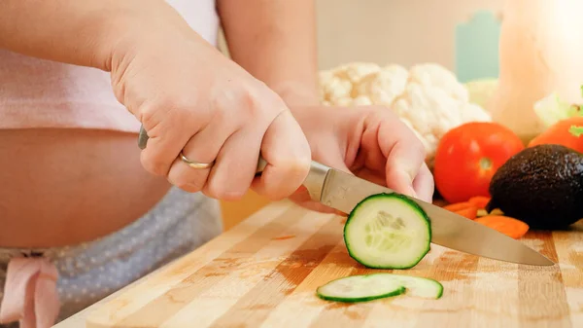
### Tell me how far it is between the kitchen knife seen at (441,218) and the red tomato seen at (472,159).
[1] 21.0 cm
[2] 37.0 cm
1

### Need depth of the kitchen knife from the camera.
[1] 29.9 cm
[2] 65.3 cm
2

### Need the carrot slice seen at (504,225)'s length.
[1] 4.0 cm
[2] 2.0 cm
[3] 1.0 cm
1

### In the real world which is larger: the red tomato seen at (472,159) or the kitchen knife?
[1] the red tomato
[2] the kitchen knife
2

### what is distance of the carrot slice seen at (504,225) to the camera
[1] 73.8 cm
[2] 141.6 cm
1

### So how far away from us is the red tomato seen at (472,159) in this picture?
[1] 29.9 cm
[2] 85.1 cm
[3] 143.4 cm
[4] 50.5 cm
2

